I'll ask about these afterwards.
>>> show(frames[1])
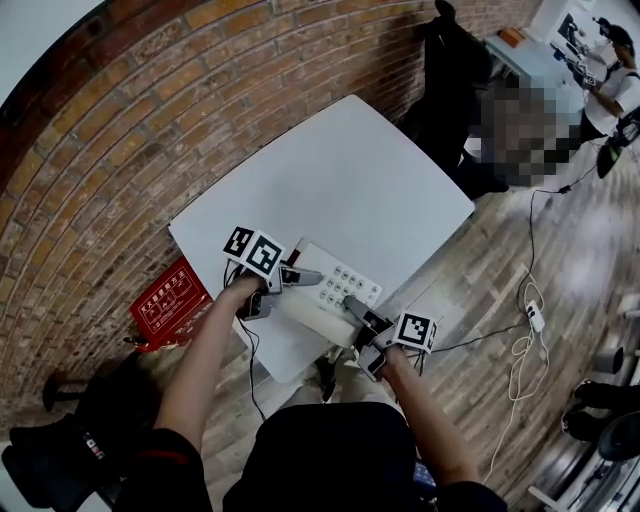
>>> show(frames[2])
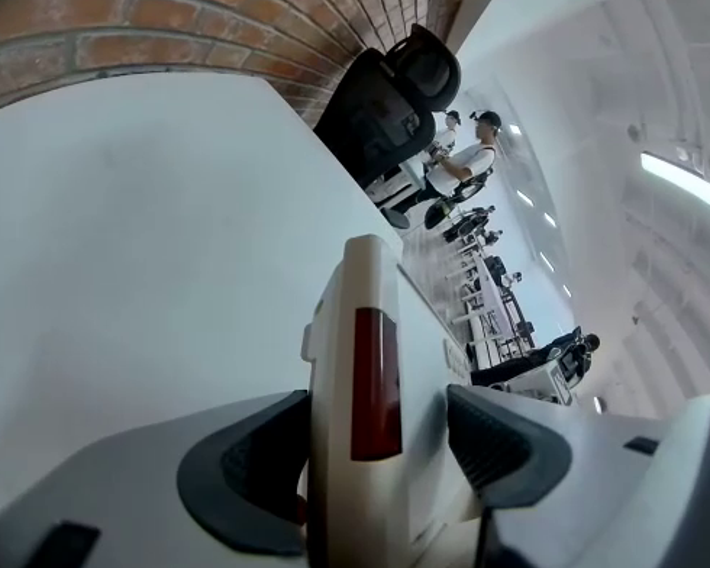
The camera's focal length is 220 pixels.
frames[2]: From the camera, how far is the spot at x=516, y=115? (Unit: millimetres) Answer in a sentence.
The photo places the spot at x=516, y=115 at a depth of 1833mm.
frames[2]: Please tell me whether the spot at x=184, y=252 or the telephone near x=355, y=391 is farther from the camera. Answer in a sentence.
In terms of distance to the camera, between the spot at x=184, y=252 and the telephone near x=355, y=391 the larger belongs to the spot at x=184, y=252.
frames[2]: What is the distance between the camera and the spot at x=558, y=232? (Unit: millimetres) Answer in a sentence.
The spot at x=558, y=232 has a depth from the camera of 2604mm.
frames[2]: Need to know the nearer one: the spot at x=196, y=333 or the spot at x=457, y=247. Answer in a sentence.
Between the spot at x=457, y=247 and the spot at x=196, y=333, the nearer to the camera turns out to be the spot at x=196, y=333.
